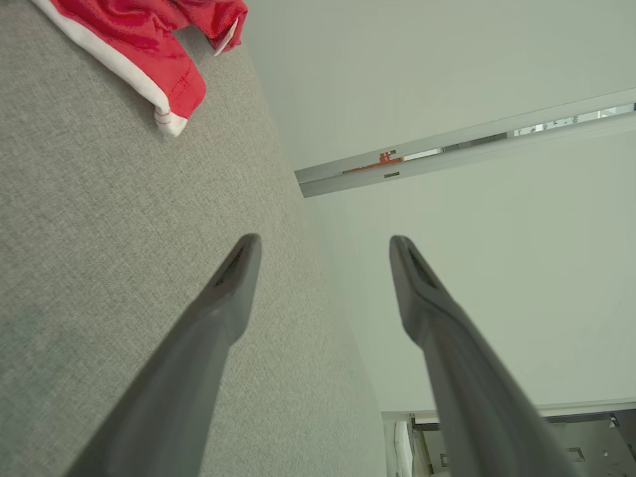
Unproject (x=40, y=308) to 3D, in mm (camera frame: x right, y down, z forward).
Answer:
(-113, 29, 128)

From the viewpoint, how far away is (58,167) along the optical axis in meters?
0.140

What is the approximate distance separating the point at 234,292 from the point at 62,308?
4.20 inches

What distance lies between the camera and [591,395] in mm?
1110

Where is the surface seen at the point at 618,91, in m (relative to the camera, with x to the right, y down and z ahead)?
(0.573, -0.280, 0.591)

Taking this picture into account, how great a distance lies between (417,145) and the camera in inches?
27.82

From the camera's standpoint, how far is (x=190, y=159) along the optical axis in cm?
22.4

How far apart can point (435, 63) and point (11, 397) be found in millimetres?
718

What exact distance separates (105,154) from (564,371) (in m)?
1.363

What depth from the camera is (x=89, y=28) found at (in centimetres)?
15.2

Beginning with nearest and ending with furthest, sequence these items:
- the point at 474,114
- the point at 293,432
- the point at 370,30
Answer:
1. the point at 293,432
2. the point at 370,30
3. the point at 474,114

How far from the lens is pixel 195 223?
21.9 cm

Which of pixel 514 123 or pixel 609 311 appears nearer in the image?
pixel 514 123

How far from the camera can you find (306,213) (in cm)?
46.3

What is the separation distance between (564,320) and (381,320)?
519mm

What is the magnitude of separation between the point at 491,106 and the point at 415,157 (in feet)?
0.579

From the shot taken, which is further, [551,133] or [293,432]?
[551,133]

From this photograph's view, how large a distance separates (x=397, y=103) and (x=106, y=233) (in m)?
0.634

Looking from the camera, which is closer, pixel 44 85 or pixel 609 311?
pixel 44 85

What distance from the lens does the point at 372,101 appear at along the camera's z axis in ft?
2.182

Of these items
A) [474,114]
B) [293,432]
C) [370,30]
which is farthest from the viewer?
[474,114]

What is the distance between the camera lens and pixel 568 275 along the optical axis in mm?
844

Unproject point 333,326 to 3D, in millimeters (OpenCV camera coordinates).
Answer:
(22, 127, 470)
